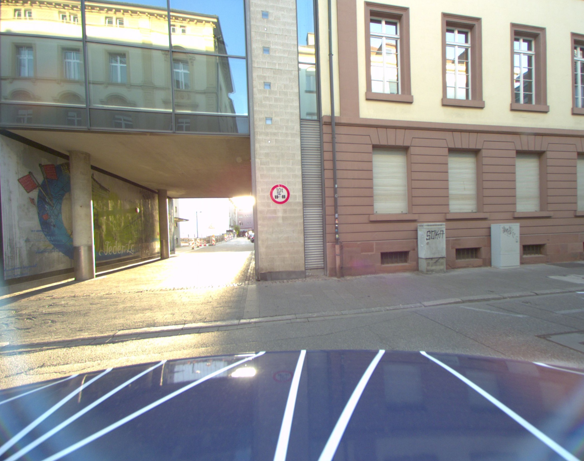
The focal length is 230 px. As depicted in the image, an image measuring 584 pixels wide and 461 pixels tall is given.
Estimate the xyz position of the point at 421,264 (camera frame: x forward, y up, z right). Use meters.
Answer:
(6.93, -1.04, 4.03)

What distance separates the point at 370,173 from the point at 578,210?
8692mm

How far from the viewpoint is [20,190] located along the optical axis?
6.77 m

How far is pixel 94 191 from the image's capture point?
970cm

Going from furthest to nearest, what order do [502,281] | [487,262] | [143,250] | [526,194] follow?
[143,250]
[526,194]
[487,262]
[502,281]

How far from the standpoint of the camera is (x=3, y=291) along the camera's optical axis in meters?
6.18

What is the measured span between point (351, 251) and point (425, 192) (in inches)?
122

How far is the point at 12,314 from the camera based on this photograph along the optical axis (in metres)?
5.29

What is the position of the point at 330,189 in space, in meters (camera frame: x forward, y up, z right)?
(6.76, 1.19, 1.15)

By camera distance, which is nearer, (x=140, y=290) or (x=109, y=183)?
(x=140, y=290)

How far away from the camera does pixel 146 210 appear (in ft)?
45.5

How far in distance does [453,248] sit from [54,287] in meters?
12.7

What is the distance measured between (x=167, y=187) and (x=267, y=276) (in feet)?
33.1

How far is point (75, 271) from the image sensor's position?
25.7 feet

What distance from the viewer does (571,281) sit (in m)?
5.93

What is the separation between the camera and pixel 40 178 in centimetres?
736

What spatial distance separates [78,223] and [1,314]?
337cm

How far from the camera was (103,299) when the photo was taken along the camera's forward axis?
5974 millimetres

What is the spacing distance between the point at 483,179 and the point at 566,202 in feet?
11.9

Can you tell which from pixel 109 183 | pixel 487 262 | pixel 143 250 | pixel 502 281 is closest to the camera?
pixel 502 281

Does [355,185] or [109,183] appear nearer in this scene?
[355,185]

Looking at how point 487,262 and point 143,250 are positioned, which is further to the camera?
point 143,250

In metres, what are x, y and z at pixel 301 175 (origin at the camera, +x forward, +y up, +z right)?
(6.88, 1.61, 0.33)
